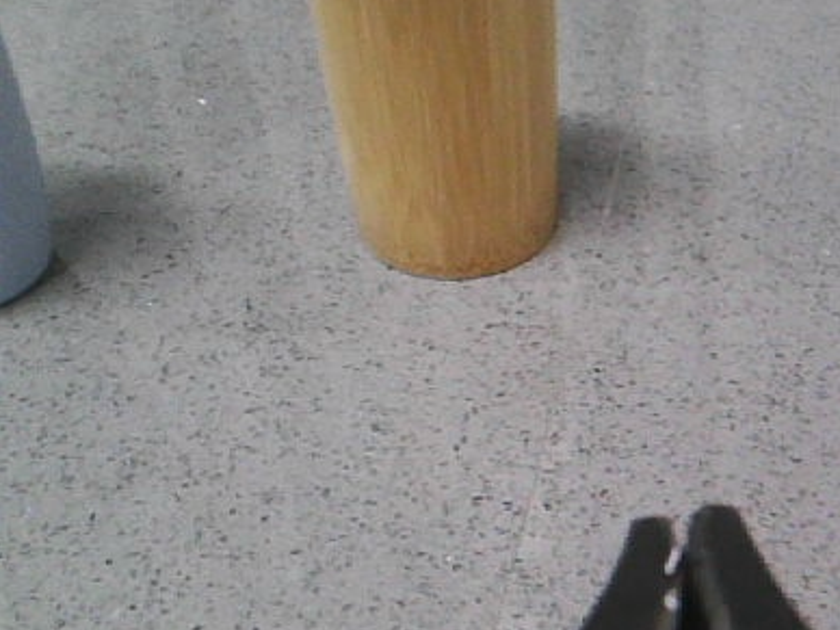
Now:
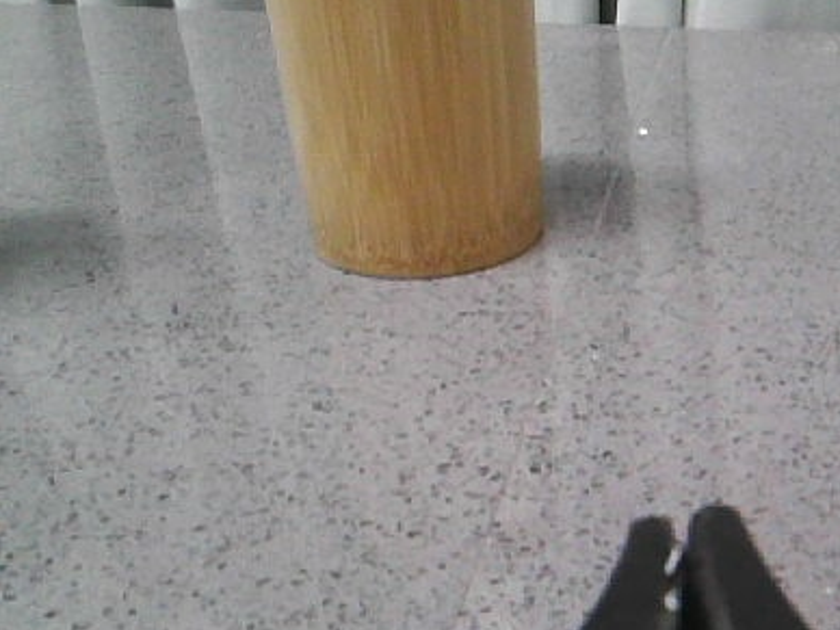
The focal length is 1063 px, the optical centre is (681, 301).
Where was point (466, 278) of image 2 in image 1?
[491, 280]
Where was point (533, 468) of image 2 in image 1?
[546, 505]
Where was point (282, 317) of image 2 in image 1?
[339, 321]
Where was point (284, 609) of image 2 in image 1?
out of view
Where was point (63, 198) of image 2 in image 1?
[131, 151]
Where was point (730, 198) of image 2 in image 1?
[725, 183]
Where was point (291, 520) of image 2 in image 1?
[364, 548]
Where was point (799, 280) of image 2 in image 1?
[775, 297]
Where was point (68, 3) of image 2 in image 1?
out of view
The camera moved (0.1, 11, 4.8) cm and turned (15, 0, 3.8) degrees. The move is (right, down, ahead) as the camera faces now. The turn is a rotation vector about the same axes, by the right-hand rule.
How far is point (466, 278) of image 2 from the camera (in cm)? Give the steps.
Same point in image 1: (491, 280)
Lens distortion: small
Without the rotation = (491, 280) rotated by (-15, 0, -3.8) degrees = (493, 577)
Parallax in y = 577 − 278 = 299 px
Pixels from centre = 577 − 301 = 276 px
Depth = (focal length × move down − pixels from centre × move ahead) / parallax = (1063 × 11 − 276 × 4.8) / 299 = (11693 − 1324.8) / 299 = 10368.2 / 299 = 34.7 cm
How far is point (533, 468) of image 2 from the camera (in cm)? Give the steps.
Same point in image 1: (546, 505)
Lens distortion: small
Without the rotation = (546, 505) rotated by (-15, 0, -3.8) degrees = (558, 826)
Parallax in y = 826 − 468 = 358 px
Pixels from centre = 826 − 301 = 525 px
Depth = (focal length × move down − pixels from centre × move ahead) / parallax = (1063 × 11 − 525 × 4.8) / 358 = (11693 − 2520) / 358 = 9173 / 358 = 25.6 cm
